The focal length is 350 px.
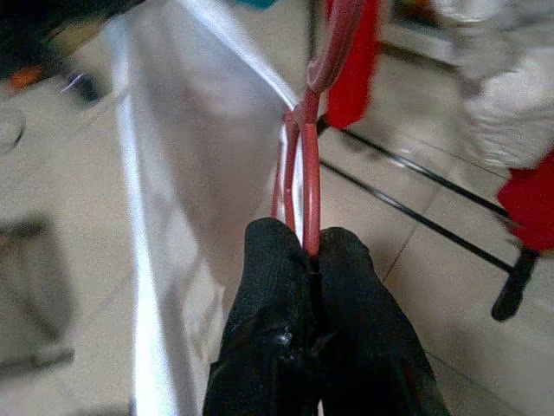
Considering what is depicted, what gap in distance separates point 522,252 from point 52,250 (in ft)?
4.06

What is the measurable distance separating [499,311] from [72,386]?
1010 mm

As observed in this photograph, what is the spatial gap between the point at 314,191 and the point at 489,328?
901 mm

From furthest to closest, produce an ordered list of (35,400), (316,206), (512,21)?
(35,400), (512,21), (316,206)

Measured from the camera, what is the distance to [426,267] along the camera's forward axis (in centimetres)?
85.9

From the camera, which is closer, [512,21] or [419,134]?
[512,21]

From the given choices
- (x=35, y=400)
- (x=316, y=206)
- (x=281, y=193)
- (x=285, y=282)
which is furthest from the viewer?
(x=35, y=400)

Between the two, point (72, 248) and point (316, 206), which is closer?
point (316, 206)

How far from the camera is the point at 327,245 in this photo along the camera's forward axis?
0.08 m

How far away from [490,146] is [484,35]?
0.18m

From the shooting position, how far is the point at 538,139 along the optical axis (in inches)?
21.10

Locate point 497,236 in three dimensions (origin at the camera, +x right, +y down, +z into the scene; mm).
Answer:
(548, 78, 869)

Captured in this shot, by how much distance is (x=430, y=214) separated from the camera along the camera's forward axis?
0.91 meters

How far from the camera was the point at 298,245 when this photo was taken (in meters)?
0.08

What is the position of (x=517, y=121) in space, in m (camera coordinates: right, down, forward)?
(0.349, -0.121, 0.508)

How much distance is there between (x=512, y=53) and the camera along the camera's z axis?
1.578 feet

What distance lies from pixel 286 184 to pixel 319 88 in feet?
0.19

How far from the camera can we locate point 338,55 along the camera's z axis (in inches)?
3.05

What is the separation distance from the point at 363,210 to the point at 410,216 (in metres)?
0.12

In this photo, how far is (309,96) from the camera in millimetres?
94

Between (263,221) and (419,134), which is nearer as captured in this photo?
(263,221)

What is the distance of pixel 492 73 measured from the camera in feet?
1.66

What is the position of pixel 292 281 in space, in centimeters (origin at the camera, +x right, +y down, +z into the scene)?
(0.3, 1.4, 6.6)
